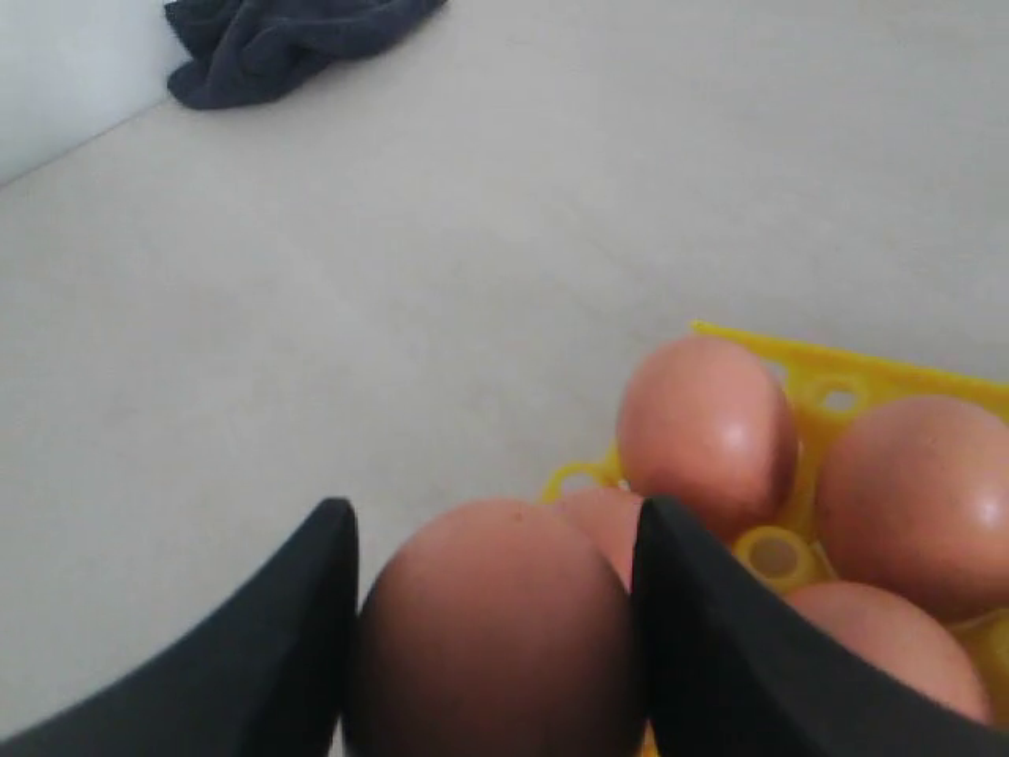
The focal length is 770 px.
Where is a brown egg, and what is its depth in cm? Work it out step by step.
Position in the image: (495, 650)
Endpoints: (360, 628), (631, 628)
Size in the image = 631 − 360 = 271 px
True size ≈ 3.5 cm
Depth = focal length × true size ÷ size in the image = 770 × 3.5 ÷ 271 = 9.9 cm
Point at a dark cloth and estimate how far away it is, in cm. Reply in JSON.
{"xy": [254, 48], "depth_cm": 51.3}
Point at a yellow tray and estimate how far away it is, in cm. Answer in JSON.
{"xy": [831, 385], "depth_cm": 21.8}
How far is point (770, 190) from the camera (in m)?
0.336
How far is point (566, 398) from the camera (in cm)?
28.2
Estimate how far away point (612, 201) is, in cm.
36.0
